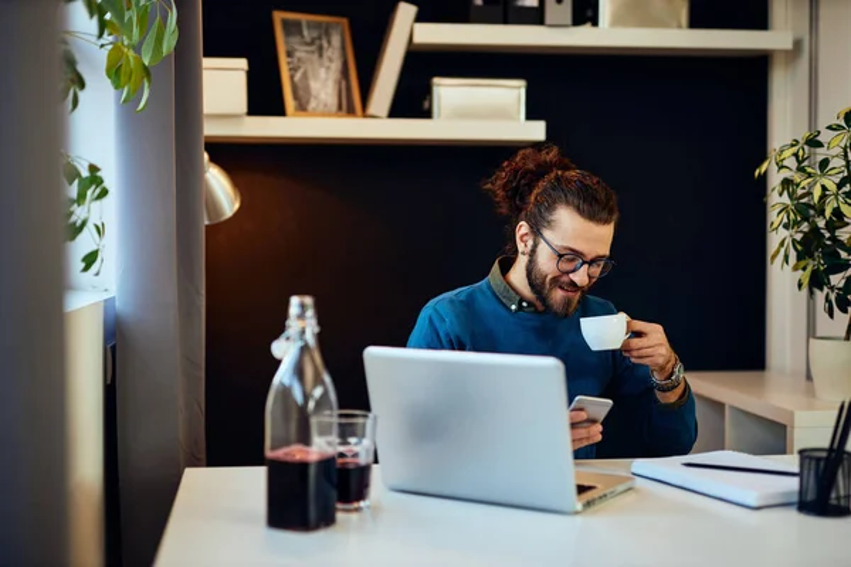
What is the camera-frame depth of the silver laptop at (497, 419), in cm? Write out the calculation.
Edge pixels: (379, 463), (632, 478)
True size across the view ≈ 37.0 cm
Size in pixels = √((632 − 379)² + (478 − 463)²) = 253 px
Focal length ≈ 1140 px
Distance = focal length × true size / size in pixels = 1140 × 37.0 / 253 = 166.7 cm
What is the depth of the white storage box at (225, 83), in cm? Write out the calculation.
Edge pixels: (225, 57), (225, 115)
True size across the view ≈ 17.8 cm
Size in pixels = 115 − 57 = 58 px
Distance = focal length × true size / size in pixels = 1140 × 17.8 / 58 = 349.9 cm
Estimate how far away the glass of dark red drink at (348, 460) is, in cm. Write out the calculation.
Edge pixels: (346, 409), (346, 511)
True size across the view ≈ 14.7 cm
Size in pixels = 511 − 409 = 102 px
Distance = focal length × true size / size in pixels = 1140 × 14.7 / 102 = 164.3 cm
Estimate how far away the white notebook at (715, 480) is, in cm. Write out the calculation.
Edge pixels: (633, 461), (798, 493)
True size across the view ≈ 26.7 cm
Size in pixels = √((798 − 633)² + (493 − 461)²) = 168 px
Distance = focal length × true size / size in pixels = 1140 × 26.7 / 168 = 181.2 cm
